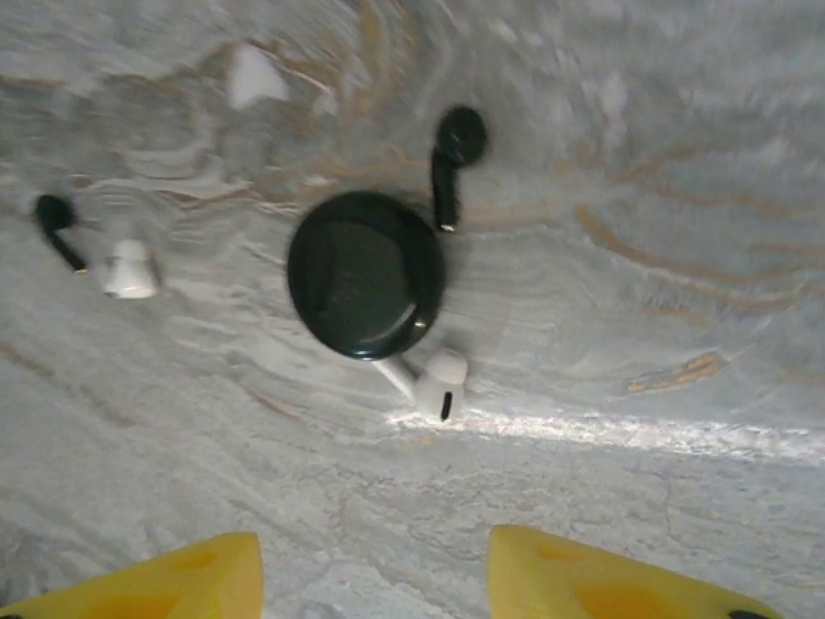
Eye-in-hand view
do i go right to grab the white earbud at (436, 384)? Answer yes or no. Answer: Yes
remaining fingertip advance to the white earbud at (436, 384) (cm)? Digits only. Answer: 7.4
